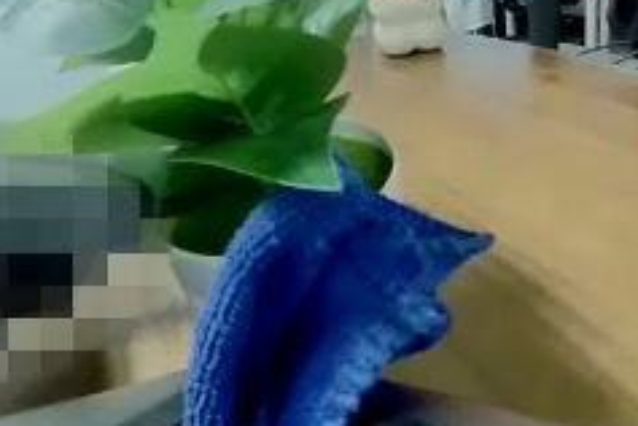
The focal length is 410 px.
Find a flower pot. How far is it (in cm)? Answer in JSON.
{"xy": [413, 17], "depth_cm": 49.7}
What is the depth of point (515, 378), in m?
0.143
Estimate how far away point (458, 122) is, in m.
0.333
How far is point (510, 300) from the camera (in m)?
0.174
